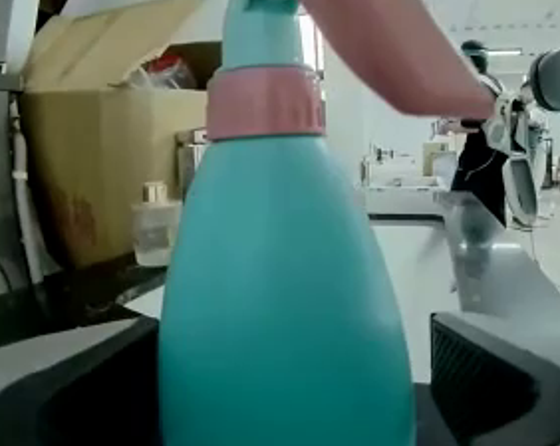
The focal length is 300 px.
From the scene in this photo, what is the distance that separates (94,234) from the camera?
0.51m

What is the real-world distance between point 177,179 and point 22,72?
0.52 m

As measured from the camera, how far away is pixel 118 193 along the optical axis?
1.482 ft

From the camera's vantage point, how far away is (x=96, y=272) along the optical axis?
1.192 ft

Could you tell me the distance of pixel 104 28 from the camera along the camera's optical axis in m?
0.49

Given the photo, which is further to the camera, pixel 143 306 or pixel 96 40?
pixel 96 40

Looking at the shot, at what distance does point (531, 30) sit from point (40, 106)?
5.84 m

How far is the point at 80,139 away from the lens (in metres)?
0.44

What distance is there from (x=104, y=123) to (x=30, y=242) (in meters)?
0.29

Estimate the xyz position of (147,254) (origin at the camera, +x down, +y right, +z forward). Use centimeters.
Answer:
(4.3, -16.7, 36.7)

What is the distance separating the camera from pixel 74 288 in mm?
319

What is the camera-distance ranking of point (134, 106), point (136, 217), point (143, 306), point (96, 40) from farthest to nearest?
point (96, 40), point (134, 106), point (136, 217), point (143, 306)

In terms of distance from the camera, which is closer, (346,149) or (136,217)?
(136,217)

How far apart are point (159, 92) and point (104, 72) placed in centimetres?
11.3

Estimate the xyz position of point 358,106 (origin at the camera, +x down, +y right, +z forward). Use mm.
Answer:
(-696, 470, 1659)

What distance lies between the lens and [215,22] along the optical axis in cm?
102.8

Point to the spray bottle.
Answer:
[286,387]

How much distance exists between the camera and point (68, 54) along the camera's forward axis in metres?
0.49
